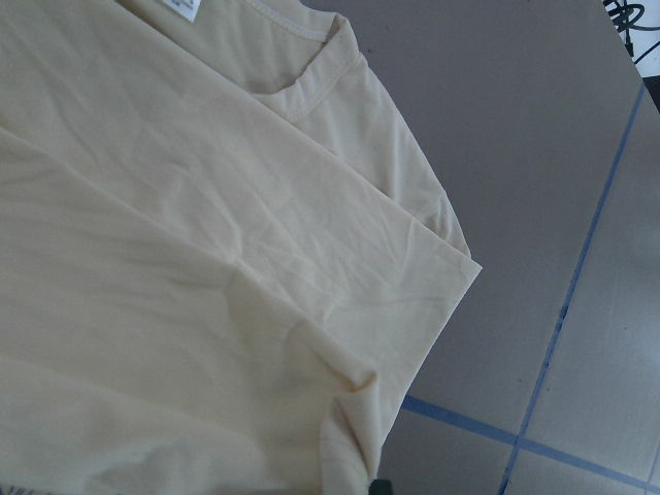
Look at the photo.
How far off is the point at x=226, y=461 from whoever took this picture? About 0.238 m
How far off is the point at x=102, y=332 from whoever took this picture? About 0.208 m
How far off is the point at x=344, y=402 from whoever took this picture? About 0.191 m
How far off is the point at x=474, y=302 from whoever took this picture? About 0.377 m
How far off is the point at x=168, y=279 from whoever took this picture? About 0.222 m
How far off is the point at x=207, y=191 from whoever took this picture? About 0.232 m
